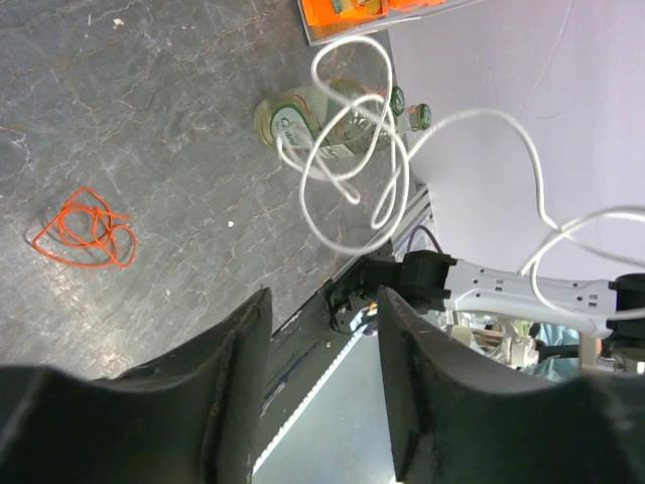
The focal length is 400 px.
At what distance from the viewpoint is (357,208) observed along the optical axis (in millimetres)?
631

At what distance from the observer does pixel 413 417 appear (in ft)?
0.28

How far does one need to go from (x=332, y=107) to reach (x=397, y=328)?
1.038 feet

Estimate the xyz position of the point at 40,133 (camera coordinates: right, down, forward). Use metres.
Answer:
(-0.208, -0.079, 0.282)

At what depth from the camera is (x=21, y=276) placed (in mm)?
276

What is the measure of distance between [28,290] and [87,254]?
4.6 cm

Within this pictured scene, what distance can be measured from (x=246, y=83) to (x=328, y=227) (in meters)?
0.22

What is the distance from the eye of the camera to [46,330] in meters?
0.29

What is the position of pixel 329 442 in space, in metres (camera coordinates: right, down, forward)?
(0.000, 0.299, 0.590)

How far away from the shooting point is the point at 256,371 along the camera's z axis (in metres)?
0.12

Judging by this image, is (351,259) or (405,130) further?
(351,259)

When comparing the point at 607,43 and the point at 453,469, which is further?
the point at 607,43

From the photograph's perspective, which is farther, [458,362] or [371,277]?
[371,277]

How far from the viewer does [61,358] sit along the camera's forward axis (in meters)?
0.30

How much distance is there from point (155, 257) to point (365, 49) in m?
0.48

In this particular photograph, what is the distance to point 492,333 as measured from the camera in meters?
0.90

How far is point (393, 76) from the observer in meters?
0.73

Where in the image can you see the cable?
(353, 151)
